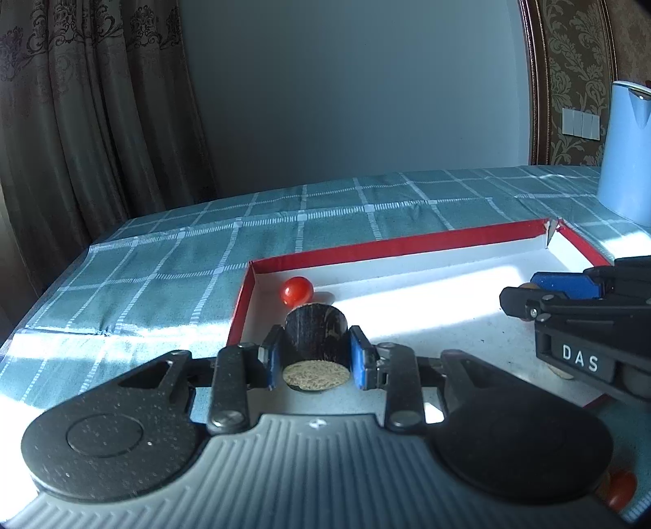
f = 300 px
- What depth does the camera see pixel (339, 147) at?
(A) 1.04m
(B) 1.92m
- A
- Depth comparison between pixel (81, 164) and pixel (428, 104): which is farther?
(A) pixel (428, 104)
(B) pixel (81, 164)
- A
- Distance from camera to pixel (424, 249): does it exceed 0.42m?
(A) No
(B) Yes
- A
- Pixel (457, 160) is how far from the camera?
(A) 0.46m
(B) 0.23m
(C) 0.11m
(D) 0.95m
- D
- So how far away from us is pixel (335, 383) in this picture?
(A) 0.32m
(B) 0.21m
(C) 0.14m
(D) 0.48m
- C
